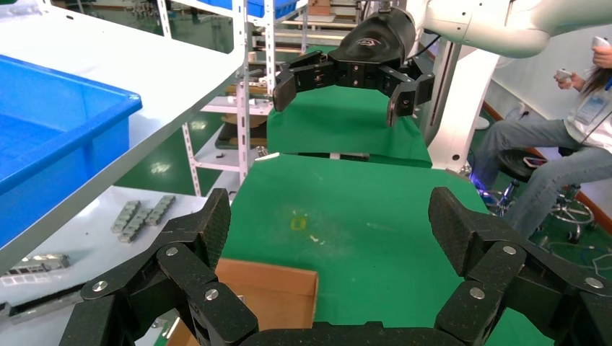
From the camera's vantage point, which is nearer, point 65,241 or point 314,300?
point 314,300

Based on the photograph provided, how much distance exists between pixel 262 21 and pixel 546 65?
2.795 m

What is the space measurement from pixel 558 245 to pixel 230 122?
87.16 inches

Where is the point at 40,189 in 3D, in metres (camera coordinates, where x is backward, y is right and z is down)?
(-0.250, -0.213, 0.010)

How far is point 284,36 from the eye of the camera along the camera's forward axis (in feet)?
8.371

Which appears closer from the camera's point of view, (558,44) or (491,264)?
(491,264)

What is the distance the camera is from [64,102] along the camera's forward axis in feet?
1.162

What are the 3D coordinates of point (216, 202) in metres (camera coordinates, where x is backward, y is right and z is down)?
(-0.138, -0.040, 0.011)

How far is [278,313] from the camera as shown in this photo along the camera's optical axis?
0.494 m

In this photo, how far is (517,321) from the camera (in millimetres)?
503

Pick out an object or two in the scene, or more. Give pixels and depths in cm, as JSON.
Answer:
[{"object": "seated person", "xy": [569, 138], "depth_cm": 175.1}]

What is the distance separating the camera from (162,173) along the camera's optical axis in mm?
2237

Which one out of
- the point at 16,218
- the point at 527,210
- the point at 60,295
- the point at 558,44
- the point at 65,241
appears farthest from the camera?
the point at 558,44

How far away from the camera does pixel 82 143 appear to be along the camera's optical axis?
0.273 meters

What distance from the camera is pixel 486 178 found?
2033 millimetres

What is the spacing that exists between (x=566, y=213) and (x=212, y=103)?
2.392 metres

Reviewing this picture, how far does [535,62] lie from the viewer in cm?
290.5

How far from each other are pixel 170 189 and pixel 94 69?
169.3 cm
